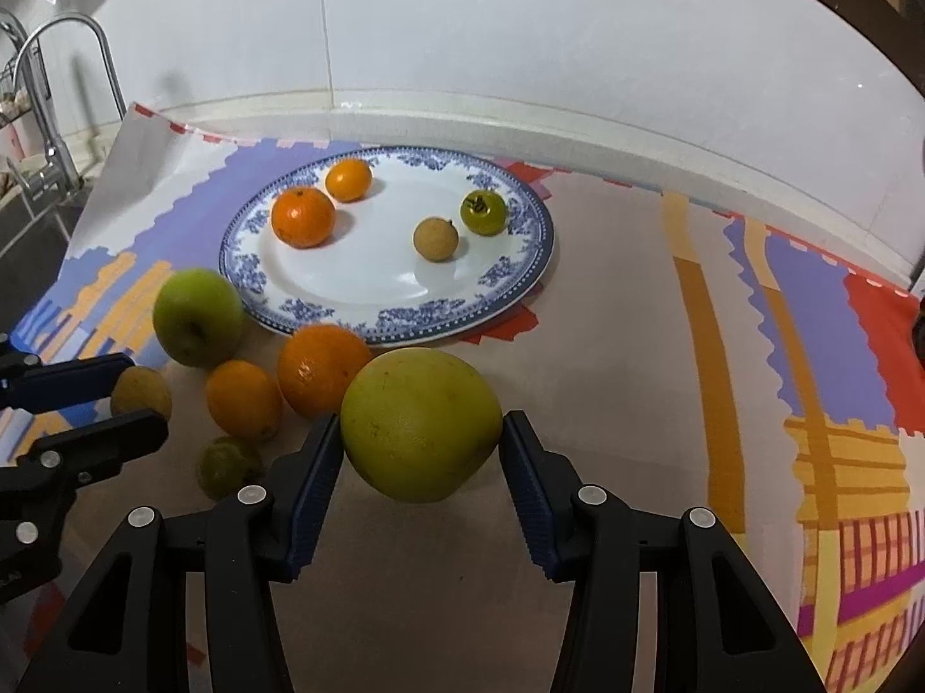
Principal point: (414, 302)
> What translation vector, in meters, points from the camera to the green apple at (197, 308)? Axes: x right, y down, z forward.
-0.101, -0.002, 0.158
